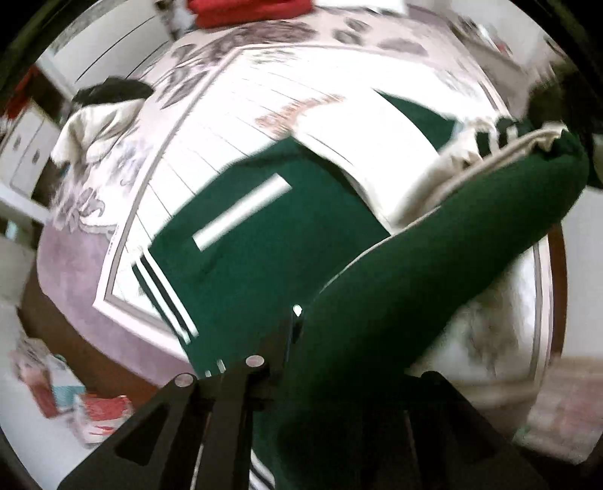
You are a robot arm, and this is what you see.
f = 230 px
(1) Less than 700 mm from the camera: is that where the spot at (x=149, y=240) is?
(a) No (b) Yes
Solution: b
(2) The spot at (x=287, y=198): less than 450 mm from camera?
(a) No (b) Yes
Solution: b
(3) Compute the norm of the vector from the spot at (x=217, y=193) to the spot at (x=287, y=198).
(a) 59 mm (b) 243 mm (c) 120 mm
Solution: c
